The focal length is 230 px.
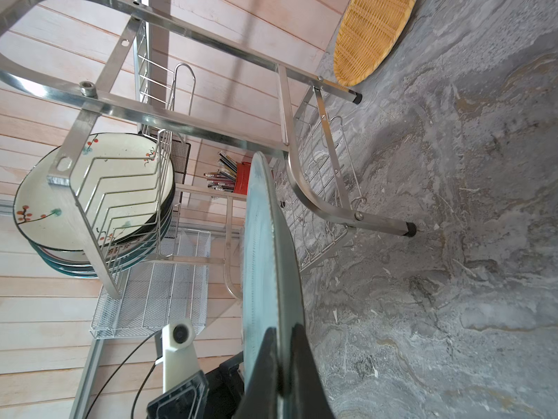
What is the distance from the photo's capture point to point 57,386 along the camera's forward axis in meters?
0.646

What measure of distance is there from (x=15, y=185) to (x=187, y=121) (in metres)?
0.972

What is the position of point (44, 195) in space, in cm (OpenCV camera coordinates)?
(-32.6, -1.9, 32.9)

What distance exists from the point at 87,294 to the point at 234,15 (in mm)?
889

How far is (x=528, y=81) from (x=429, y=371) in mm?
259

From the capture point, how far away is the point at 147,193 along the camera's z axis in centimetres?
33.8

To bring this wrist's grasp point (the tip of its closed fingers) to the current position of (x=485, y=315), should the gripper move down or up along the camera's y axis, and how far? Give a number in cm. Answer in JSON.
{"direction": "down", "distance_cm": 3.5}

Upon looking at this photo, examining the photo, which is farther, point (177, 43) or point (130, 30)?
point (177, 43)

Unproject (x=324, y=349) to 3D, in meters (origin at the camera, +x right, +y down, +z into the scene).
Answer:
(0.075, 0.217, 0.391)

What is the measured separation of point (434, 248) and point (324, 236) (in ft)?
0.682

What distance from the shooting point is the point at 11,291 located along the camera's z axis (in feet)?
2.340

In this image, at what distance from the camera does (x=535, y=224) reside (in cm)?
17.5

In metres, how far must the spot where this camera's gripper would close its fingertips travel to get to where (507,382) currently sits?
0.209

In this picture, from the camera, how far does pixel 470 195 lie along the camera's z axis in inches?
8.56

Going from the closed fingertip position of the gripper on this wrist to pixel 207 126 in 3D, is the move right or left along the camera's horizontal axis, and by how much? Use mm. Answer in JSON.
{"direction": "left", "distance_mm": 66}

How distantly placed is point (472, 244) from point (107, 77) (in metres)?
0.363

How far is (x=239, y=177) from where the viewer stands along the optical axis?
0.684 metres

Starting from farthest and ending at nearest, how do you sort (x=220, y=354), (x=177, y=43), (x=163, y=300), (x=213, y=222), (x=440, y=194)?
1. (x=213, y=222)
2. (x=220, y=354)
3. (x=163, y=300)
4. (x=177, y=43)
5. (x=440, y=194)

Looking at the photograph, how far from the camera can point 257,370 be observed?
6.8cm

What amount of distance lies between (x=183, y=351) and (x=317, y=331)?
0.223m

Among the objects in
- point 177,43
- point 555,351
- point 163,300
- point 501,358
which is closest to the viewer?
point 555,351

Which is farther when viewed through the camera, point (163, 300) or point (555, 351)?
point (163, 300)

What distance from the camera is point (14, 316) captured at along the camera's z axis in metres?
0.686

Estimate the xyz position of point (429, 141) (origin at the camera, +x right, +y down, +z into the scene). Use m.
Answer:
(0.172, -0.073, 0.263)

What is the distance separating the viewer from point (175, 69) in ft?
1.836

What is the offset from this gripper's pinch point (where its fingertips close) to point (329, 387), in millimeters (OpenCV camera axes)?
(79, 209, 271)

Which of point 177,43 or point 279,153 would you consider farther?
point 177,43
